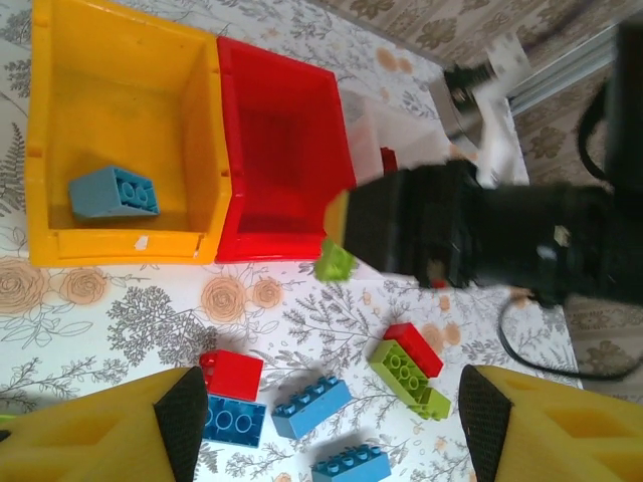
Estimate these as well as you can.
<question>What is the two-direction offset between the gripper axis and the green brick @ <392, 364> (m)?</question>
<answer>right by 0.068 m, down by 0.221 m</answer>
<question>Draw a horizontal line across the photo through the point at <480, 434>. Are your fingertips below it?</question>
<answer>no</answer>
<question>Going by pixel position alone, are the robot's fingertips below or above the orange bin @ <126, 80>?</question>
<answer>below</answer>
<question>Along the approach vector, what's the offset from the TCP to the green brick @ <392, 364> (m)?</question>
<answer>0.242 m</answer>
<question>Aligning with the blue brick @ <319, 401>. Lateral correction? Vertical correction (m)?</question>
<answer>left by 0.007 m, down by 0.192 m</answer>
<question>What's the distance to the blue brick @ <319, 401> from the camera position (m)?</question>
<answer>0.328 m</answer>
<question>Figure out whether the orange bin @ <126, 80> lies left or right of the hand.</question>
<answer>left</answer>
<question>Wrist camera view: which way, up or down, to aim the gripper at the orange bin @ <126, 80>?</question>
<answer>up</answer>
